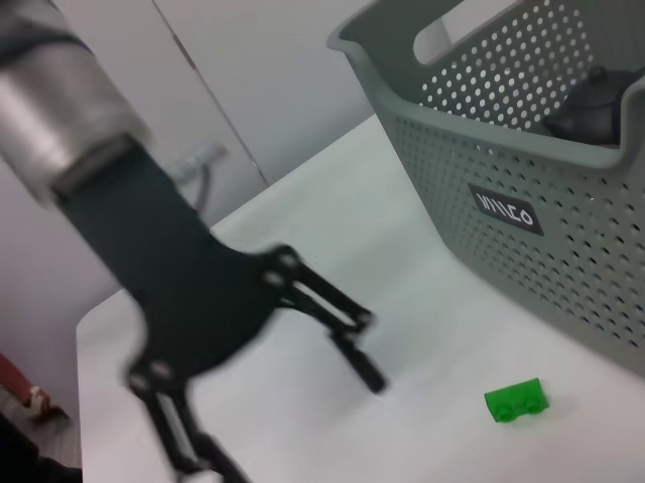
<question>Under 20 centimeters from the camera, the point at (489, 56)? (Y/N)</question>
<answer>N</answer>
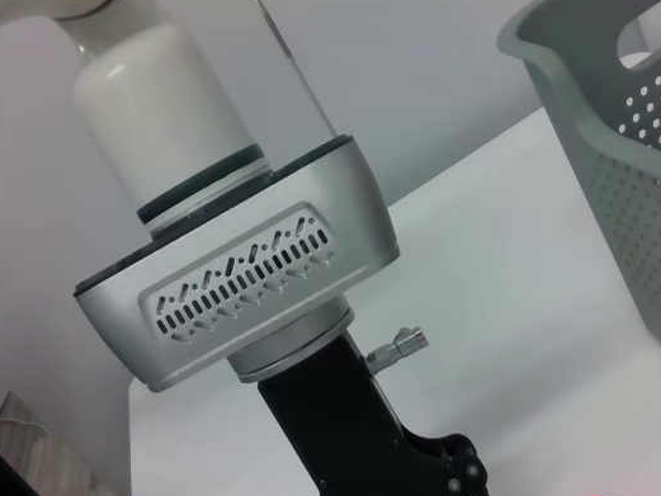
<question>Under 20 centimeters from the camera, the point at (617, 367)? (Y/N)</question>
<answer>N</answer>
